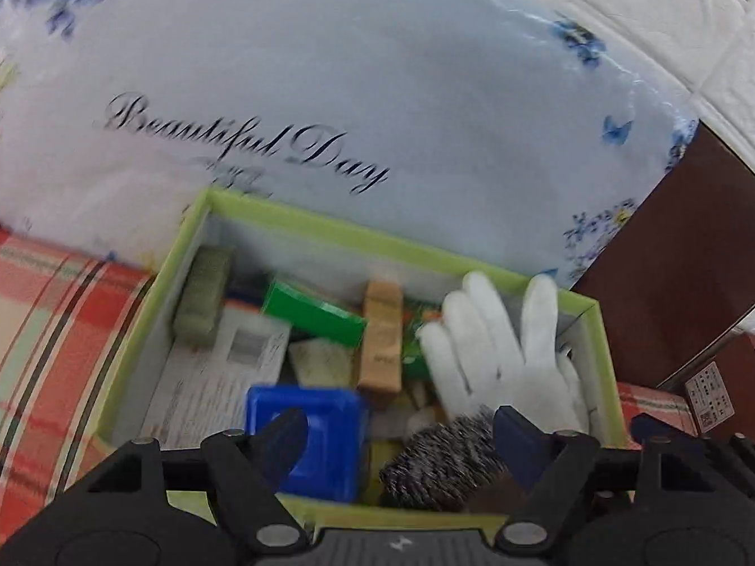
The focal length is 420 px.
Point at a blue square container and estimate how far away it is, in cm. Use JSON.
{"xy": [322, 438], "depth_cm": 17.6}
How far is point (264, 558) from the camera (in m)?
0.055
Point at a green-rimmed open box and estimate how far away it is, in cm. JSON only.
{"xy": [125, 359], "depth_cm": 15.2}
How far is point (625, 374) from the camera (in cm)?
37.8
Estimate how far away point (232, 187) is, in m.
0.225
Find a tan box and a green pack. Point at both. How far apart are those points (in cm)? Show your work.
Tan box: pixel (384, 342), depth ≈ 24.6 cm
Green pack: pixel (316, 314), depth ≈ 23.3 cm
Difference across the image ≈ 4.1 cm
Depth difference = 24.6 - 23.3 = 1.3 cm
Total distance = √(difference across the image² + depth difference²) = √(4.1² + 1.3²) = 4.3 cm
